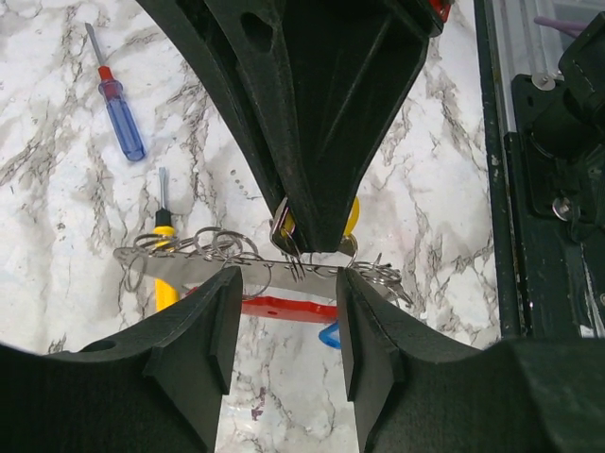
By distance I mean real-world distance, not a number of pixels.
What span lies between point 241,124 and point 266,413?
0.26 meters

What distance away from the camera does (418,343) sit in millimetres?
75

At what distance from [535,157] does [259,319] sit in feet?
1.14

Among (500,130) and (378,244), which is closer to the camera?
(378,244)

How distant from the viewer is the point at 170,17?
97 mm

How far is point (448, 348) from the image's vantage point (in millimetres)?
70

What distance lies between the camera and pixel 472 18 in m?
0.51

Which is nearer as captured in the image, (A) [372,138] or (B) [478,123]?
(A) [372,138]

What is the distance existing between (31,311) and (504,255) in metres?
0.44

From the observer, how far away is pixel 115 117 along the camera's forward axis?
1.222ft

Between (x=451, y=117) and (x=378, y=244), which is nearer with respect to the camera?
(x=378, y=244)

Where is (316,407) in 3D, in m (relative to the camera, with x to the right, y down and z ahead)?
(0.009, 0.143, 0.299)

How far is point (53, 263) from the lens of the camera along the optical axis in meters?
0.33

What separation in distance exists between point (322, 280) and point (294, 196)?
0.197ft

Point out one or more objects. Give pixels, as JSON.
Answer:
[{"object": "yellow-tagged key", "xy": [353, 215]}, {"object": "keyring", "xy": [267, 275]}, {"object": "grey bar", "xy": [189, 267]}]

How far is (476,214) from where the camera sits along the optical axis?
0.39 metres

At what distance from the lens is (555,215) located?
1.265ft

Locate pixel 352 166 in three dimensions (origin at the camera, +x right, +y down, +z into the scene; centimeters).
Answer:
(1.6, -2.2, 12.8)
